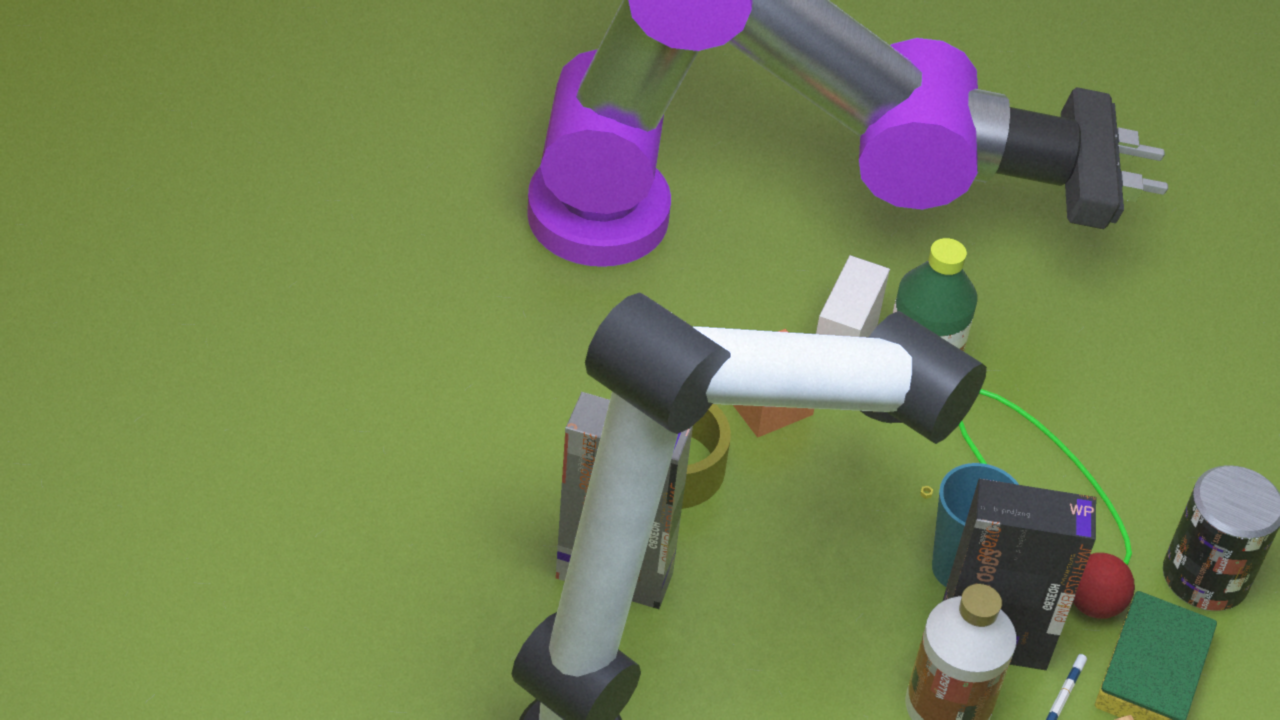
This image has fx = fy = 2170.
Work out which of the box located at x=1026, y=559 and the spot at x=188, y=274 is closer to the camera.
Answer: the box located at x=1026, y=559
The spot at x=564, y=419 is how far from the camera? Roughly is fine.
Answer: ~1.9 meters
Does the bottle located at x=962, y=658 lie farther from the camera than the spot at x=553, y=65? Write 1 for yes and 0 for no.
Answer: 0
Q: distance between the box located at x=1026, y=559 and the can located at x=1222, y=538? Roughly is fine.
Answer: ~0.2 meters
